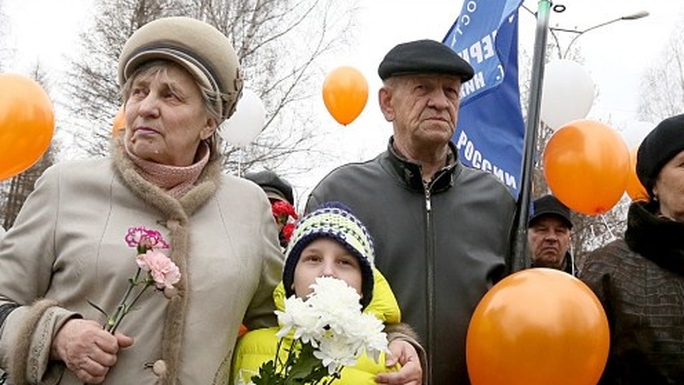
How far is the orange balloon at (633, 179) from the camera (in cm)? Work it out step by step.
Edge pixels: (631, 148), (646, 202)
Physical size ~ 28.6 cm
Size in pixels = sqrt((646 - 631)**2 + (202 - 148)**2) = 56 px
Focal length ~ 770 px
Distance = focal length * physical size / size in pixels = 770 * 28.6 / 56 = 393.2 cm
